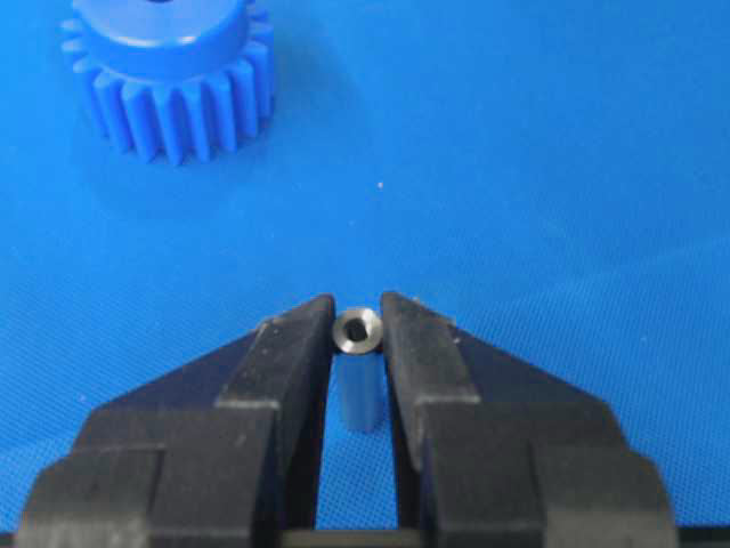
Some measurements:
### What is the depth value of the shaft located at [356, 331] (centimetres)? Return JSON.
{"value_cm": 16}

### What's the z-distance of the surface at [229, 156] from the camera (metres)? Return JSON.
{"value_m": 0.24}

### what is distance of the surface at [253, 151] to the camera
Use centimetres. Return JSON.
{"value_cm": 24}

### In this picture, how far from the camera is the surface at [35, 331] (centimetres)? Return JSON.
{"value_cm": 21}

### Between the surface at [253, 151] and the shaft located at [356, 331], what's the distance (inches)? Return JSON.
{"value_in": 4}

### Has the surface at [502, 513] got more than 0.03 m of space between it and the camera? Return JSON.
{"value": true}

